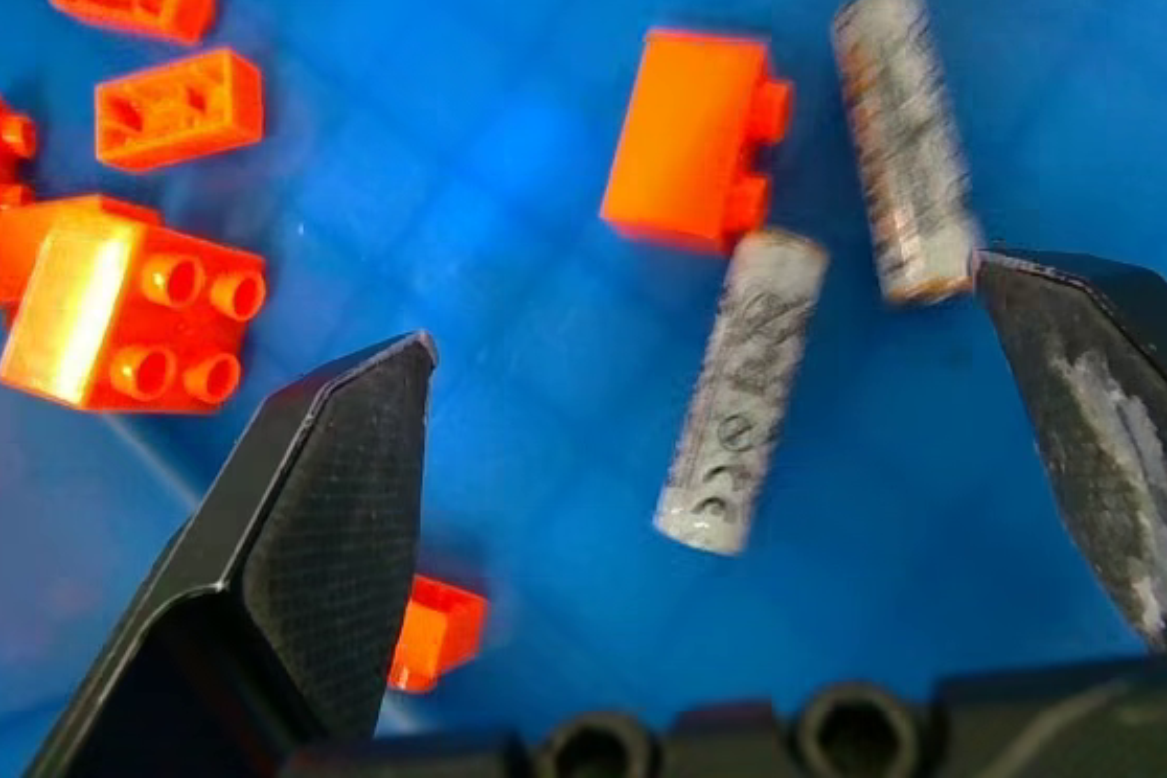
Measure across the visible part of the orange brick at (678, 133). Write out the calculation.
Physical span: about 2.6 cm
Opposite edges: (625, 121), (768, 154)
Apparent span = sqrt((768 - 625)^2 + (154 - 121)^2) = 147 px
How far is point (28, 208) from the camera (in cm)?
16.7
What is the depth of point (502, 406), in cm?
14.5
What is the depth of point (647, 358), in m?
0.14
